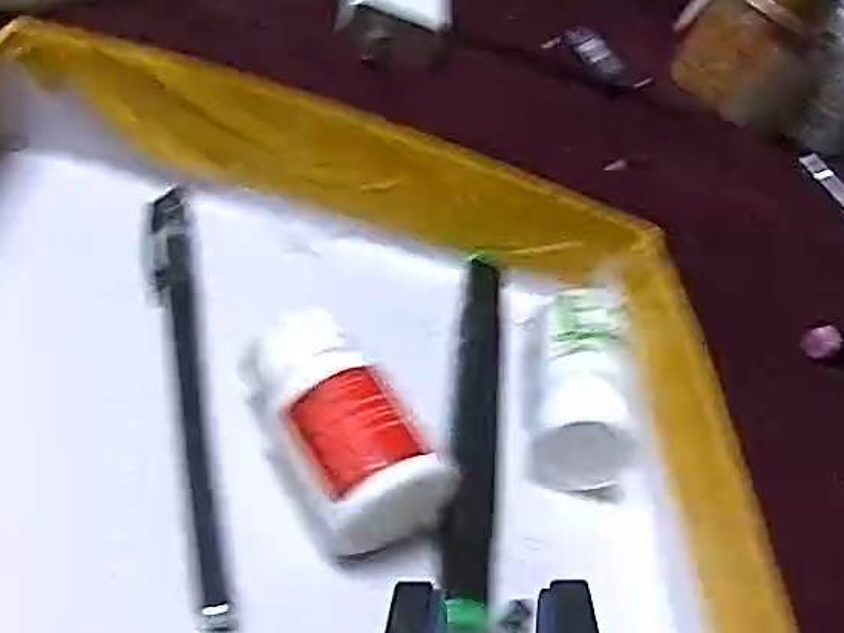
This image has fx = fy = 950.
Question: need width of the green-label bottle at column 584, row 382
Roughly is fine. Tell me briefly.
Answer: 0.03 m, roughly.

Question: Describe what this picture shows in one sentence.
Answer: A slightly blurry view from above a gripper shows two small white bottles, a dark pen and a black marker-like object with green ends in a white tray with a yellow rim, on a dark maroon surface with other small items.

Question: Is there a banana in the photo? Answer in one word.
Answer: No

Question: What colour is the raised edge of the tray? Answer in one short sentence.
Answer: The tray's raised edge is yellow.

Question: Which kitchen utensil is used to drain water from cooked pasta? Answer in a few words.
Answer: A colander

